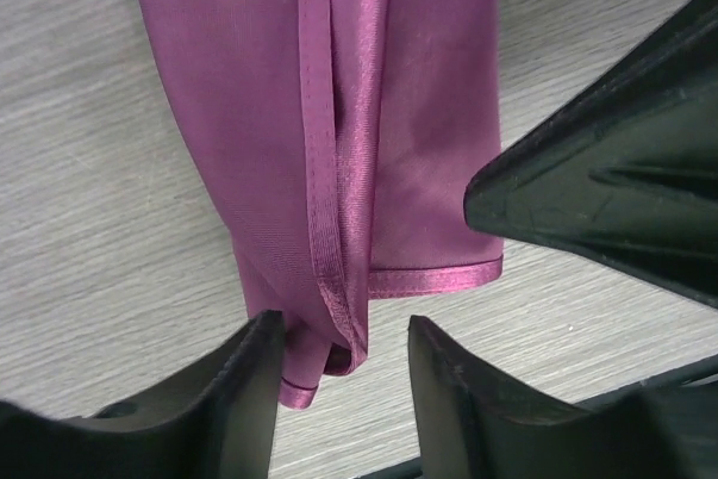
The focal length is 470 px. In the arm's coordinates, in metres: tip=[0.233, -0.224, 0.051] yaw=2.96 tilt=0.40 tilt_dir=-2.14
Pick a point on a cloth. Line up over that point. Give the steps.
Cloth: pixel (333, 100)
Spot straight below the gripper: (344, 320)
Error right in the image ≈ -0.001 m
Error up in the image ≈ 0.067 m
Image right, in the arm's axes = (cos(yaw), sin(yaw)) = (cos(2.96), sin(2.96)) = (-0.984, 0.181)
Image up, in the arm's axes = (-sin(yaw), cos(yaw)) = (-0.181, -0.984)
Move = error right × image right + error up × image up = -0.001 × (-0.984, 0.181) + 0.067 × (-0.181, -0.984) = (-0.011, -0.066) m
Goal = tip + move = (0.233, -0.224) + (-0.011, -0.066) = (0.222, -0.290) m
Distance to move = √((-0.011)² + (-0.066)²) = 0.067 m
Lined up before moving (within 0.02 m)? 0.067 ≥ 0.02, so no
